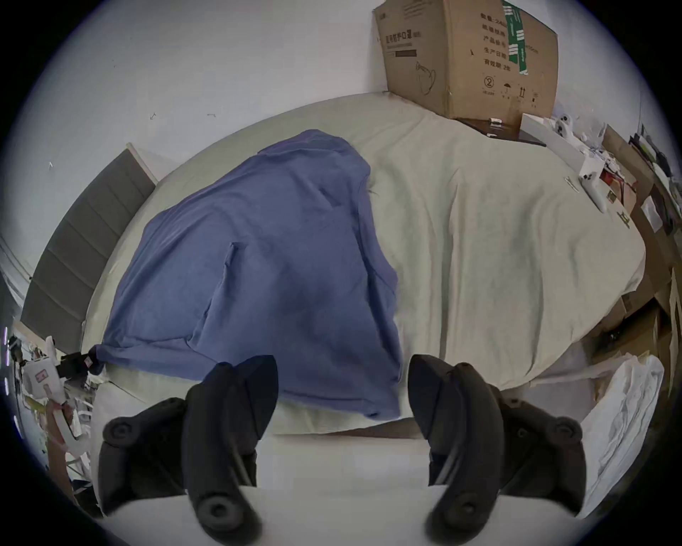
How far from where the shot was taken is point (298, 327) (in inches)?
7.12

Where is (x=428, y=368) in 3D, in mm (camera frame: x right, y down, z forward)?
(45, 49, 90)

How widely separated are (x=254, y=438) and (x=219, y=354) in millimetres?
146

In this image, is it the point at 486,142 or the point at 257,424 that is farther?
the point at 486,142

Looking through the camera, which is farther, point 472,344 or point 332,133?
point 332,133

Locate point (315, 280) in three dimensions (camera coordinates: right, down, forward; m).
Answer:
(-0.025, 0.007, 0.203)

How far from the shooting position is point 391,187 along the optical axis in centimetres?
26.6

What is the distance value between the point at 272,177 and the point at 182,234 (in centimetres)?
23.0

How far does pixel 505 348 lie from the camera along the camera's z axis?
0.13 meters

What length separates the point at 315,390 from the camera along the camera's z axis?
14.8cm

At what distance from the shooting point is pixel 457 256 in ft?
0.61

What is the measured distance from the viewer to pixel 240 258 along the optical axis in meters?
0.24

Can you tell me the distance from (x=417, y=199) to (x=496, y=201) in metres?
0.12

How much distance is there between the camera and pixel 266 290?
0.21 metres

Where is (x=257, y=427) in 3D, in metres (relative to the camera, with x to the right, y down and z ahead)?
(-0.039, 0.073, 0.072)

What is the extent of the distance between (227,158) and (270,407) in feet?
2.35

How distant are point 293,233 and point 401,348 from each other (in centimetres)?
18.3

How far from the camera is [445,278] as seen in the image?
7.05 inches

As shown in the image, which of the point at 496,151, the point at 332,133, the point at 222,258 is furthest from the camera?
the point at 332,133

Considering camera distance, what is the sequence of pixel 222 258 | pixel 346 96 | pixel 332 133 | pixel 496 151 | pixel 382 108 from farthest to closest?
pixel 346 96, pixel 382 108, pixel 332 133, pixel 496 151, pixel 222 258

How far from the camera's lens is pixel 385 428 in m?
0.13

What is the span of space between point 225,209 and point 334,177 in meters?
0.22

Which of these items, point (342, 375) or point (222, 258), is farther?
point (222, 258)
